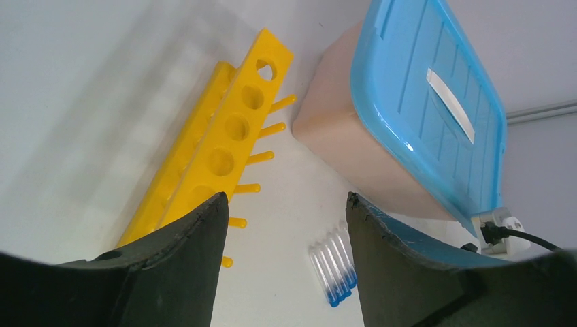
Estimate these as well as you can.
<question>is the lid more right than the gripper fingers
Yes or no?</question>
<answer>Yes</answer>
<question>Tell me how far into the scene the lid sits, measured from the camera. Round it. Say it as you would aloud.</question>
<answer>Thirty-two centimetres</answer>
